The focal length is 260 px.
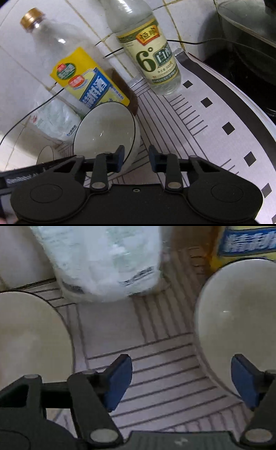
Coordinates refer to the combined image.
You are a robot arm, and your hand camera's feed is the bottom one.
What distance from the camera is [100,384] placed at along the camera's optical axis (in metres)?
0.10

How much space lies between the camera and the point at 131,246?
0.19 m

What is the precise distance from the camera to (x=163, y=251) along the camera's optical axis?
0.858ft

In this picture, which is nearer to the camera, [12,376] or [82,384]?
[82,384]

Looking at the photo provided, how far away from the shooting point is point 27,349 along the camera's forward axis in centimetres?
22.6

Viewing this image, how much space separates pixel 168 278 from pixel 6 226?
0.528 ft

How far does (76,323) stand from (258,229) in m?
0.18

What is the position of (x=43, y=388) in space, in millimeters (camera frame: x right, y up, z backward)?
(-35, -19, -92)

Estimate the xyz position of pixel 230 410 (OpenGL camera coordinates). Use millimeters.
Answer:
(76, -63, -210)

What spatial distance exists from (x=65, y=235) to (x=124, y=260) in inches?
1.98

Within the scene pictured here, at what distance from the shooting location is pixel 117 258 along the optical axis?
19.5 cm

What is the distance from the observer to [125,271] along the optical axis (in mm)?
207

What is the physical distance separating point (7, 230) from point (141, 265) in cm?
12.0

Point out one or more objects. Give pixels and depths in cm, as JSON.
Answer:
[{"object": "white bag", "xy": [102, 236], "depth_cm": 17.9}]

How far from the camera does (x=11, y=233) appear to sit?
0.20 meters

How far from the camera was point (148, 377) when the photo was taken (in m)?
0.23

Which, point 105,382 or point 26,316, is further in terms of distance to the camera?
point 26,316

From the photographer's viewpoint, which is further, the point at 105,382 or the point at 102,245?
the point at 102,245
